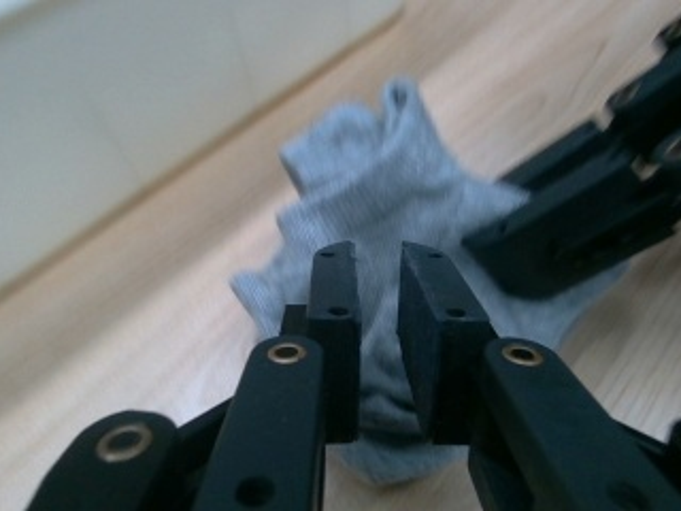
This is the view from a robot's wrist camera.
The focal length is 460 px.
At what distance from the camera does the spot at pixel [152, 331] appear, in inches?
Roughly 5.6 in.
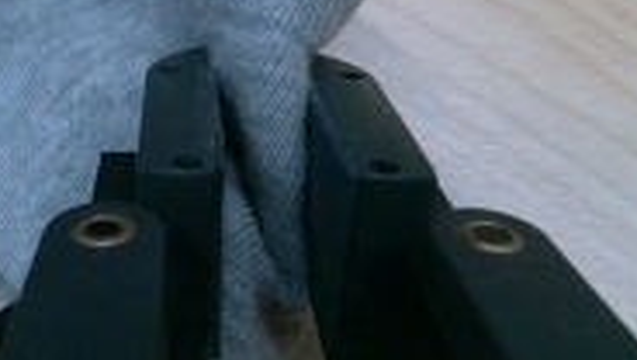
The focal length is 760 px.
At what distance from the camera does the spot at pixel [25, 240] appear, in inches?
Roughly 3.8 in.
